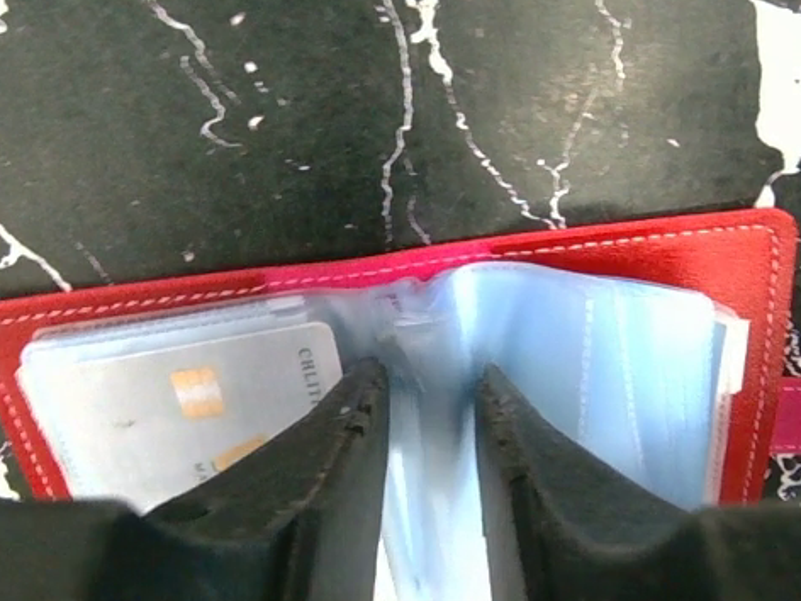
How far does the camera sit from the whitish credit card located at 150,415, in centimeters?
14.4 centimeters.
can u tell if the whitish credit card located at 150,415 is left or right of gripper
Left.
